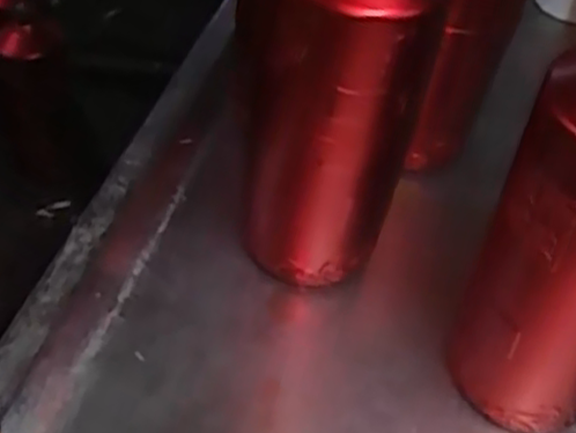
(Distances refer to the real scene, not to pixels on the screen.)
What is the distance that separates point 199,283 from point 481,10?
0.219 meters

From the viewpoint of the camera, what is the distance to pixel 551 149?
298mm

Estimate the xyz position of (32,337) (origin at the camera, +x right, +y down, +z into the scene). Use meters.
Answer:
(-0.124, 0.059, 0.409)

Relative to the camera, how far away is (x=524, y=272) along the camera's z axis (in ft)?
1.128

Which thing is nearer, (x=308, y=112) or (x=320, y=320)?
(x=308, y=112)

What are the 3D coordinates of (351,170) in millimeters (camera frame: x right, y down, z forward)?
(29, -21, 380)

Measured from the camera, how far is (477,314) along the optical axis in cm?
38.9

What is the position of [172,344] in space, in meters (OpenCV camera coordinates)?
(-0.058, 0.065, 0.425)

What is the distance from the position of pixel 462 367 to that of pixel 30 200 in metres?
0.716

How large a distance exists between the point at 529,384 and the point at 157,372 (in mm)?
178

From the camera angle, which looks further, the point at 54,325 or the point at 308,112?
the point at 54,325

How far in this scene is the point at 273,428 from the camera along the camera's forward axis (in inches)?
15.54

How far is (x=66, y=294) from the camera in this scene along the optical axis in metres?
0.431

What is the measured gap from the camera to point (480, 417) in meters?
0.407

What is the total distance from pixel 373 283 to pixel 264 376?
3.54 inches

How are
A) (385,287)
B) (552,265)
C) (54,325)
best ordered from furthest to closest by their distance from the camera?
1. (385,287)
2. (54,325)
3. (552,265)

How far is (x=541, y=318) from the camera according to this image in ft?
1.129

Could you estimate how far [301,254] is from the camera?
434 mm

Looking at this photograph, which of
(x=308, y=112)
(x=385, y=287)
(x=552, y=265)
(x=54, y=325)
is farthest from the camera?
(x=385, y=287)

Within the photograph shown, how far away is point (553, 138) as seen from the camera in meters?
0.296

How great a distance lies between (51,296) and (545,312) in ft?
0.800

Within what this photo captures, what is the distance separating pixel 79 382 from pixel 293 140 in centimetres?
15.3
